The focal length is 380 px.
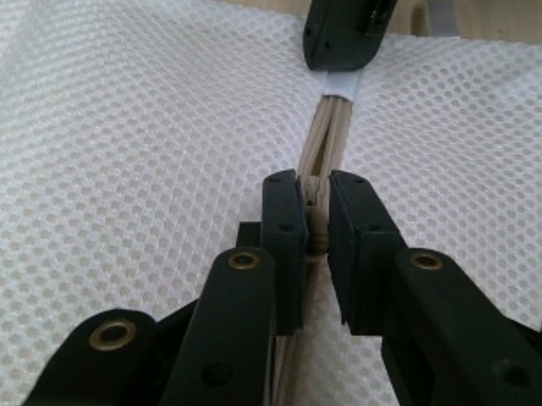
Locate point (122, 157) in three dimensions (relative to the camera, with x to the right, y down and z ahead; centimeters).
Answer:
(-4.9, -1.5, 12.7)

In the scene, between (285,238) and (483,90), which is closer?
(285,238)

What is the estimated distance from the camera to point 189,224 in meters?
0.120

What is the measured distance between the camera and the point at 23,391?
10.1cm

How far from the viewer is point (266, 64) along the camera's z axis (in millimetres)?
145

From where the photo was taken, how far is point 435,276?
0.064 meters

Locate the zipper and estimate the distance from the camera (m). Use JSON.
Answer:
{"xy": [328, 132], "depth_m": 0.135}

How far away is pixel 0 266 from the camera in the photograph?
112 millimetres

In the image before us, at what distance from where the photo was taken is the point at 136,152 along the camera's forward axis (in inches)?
5.05

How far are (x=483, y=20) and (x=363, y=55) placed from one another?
7.2 centimetres

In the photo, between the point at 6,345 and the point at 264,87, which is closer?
the point at 6,345

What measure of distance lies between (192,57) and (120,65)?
26 millimetres

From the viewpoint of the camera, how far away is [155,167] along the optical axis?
12.7 centimetres

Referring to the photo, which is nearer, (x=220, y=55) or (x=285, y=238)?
(x=285, y=238)

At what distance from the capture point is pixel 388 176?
13.0 cm

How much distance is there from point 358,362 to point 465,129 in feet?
0.301

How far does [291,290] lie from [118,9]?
0.441 ft

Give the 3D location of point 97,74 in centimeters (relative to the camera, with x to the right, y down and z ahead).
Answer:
(-6.1, -4.6, 13.8)
